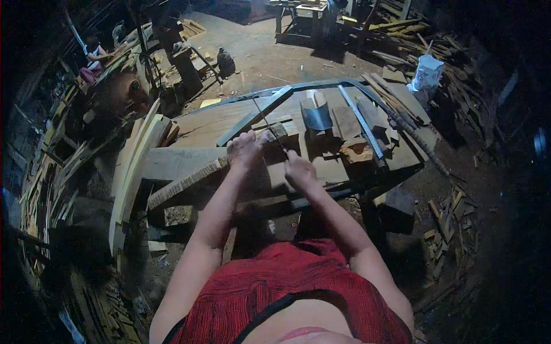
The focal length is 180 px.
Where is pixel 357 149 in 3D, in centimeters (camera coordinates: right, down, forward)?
(26.2, -7.5, 52.0)

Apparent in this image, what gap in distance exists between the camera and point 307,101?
2.048 feet

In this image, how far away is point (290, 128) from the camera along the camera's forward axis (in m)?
0.57

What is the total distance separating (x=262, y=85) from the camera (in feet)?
5.35

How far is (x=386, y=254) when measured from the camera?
96.3 centimetres

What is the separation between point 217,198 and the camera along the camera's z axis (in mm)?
358

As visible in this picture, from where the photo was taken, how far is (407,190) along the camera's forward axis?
3.366ft

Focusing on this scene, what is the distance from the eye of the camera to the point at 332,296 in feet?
0.62

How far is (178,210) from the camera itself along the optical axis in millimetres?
1266

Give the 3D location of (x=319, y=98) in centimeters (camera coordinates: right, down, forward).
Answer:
(17.1, -29.1, 63.1)

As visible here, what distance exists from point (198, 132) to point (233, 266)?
1.766 feet

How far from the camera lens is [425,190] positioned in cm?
107.9

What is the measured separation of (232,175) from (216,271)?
8.76 inches

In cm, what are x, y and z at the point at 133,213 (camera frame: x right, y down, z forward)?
(-55.1, 15.9, 50.7)
